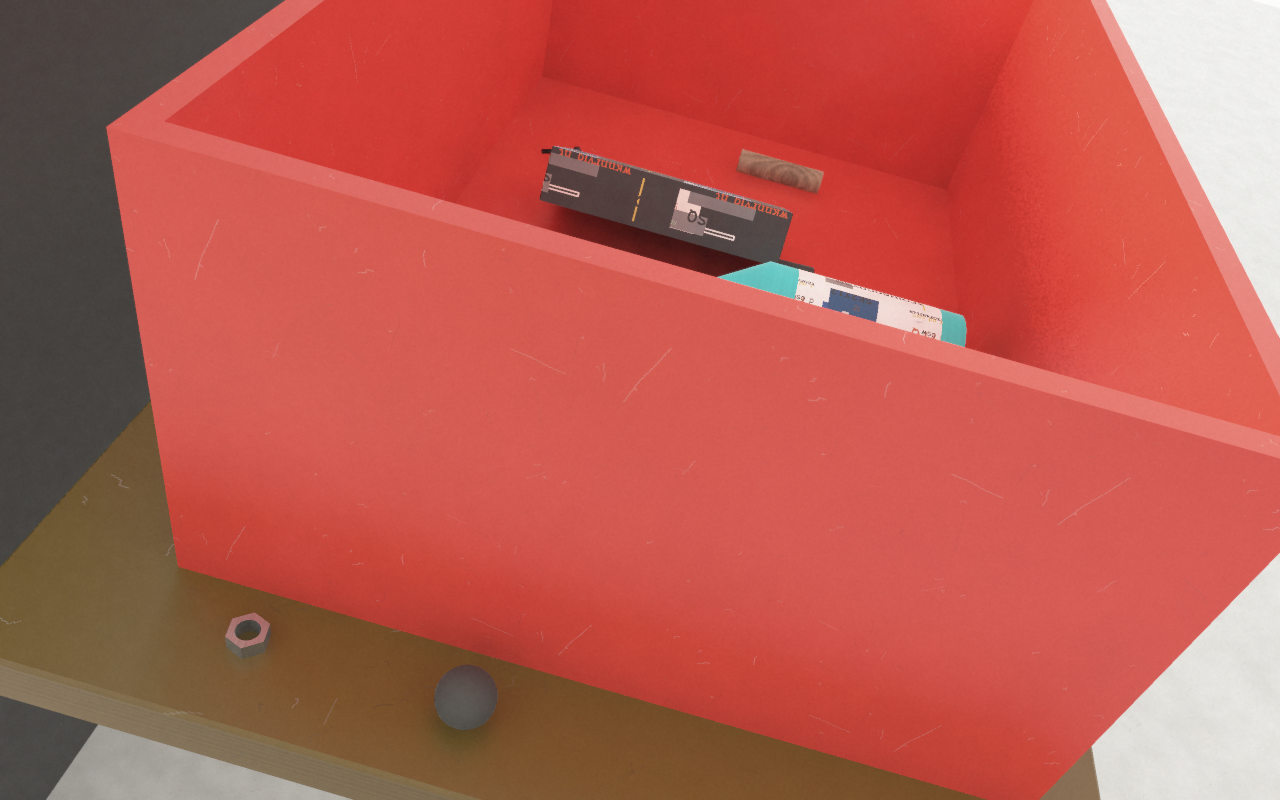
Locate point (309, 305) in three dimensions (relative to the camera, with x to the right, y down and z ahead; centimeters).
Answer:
(-11.3, -3.2, 34.3)

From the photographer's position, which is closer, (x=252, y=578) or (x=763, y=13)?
(x=252, y=578)

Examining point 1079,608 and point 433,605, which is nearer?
point 1079,608

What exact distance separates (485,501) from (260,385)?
9.4cm

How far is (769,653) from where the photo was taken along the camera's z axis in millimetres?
414

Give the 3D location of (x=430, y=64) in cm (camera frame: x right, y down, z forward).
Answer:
(-12.0, -19.2, 57.4)

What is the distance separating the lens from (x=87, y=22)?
72.8 centimetres

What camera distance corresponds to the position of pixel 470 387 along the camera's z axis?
1.156ft

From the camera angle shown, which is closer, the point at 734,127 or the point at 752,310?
the point at 752,310

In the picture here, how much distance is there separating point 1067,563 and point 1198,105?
137.27 inches

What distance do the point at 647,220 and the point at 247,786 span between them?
767 millimetres

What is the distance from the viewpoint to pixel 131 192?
0.326m

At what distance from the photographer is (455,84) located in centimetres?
63.5

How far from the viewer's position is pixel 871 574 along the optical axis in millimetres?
374

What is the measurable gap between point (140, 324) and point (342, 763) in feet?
0.621

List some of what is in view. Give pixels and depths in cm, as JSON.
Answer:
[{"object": "ball", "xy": [465, 697], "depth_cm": 40.9}, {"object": "cylinder", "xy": [779, 171], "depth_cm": 82.6}]

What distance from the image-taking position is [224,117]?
0.359 m

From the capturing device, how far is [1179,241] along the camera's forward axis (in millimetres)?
434
